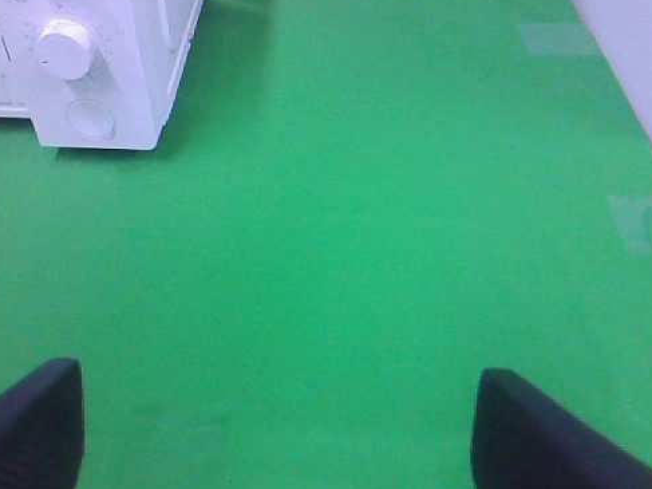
Please tell me whether the spot at [585, 391] or the light wall at pixel [647, 18] is farther from the camera.
The light wall at pixel [647, 18] is further.
Find the distance between the spot at [276, 35] and the camera. I need it in meters.
About 0.660 metres from the camera.
Distance of the spot at [150, 27] from the lens, in meters?
0.474 metres or so.
